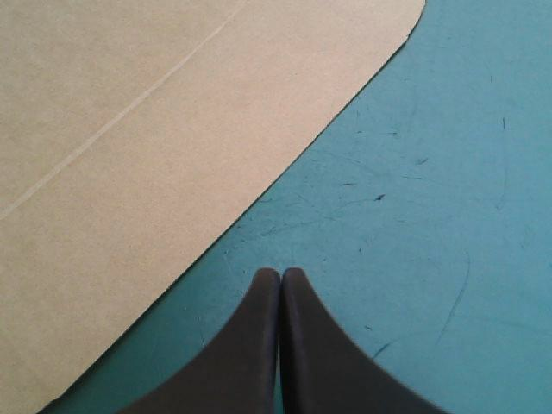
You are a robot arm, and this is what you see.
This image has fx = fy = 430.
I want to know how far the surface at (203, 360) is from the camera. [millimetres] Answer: 74
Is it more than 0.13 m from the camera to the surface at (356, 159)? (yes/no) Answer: yes
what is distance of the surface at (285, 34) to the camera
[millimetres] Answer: 272
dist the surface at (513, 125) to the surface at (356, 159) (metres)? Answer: 0.092
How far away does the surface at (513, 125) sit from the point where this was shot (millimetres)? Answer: 244
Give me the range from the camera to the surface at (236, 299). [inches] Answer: 8.3
